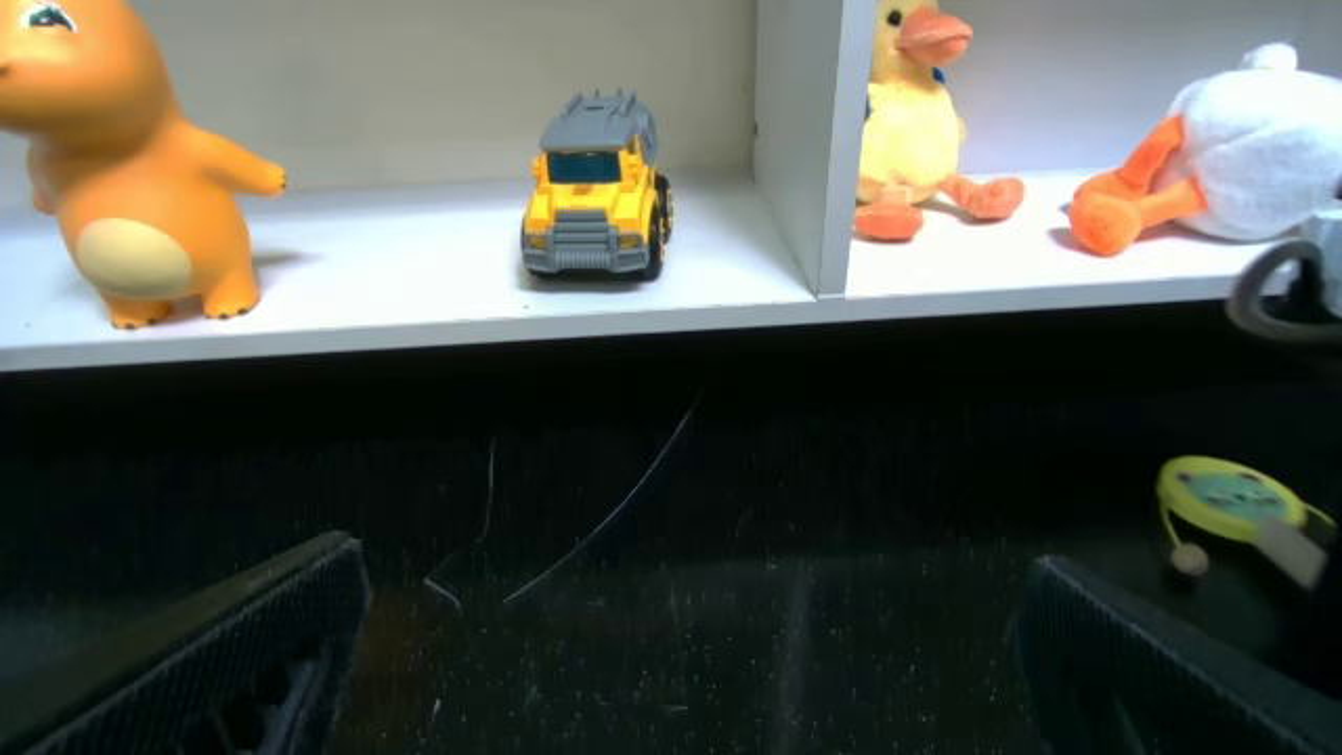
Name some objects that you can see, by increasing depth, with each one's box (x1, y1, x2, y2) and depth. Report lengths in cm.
orange dinosaur toy: [0, 0, 287, 329], 27.6 cm
yellow toy truck: [520, 90, 673, 281], 28.8 cm
white plush toy: [1072, 44, 1342, 256], 29.5 cm
yellow duck plush: [856, 0, 1023, 241], 35.8 cm

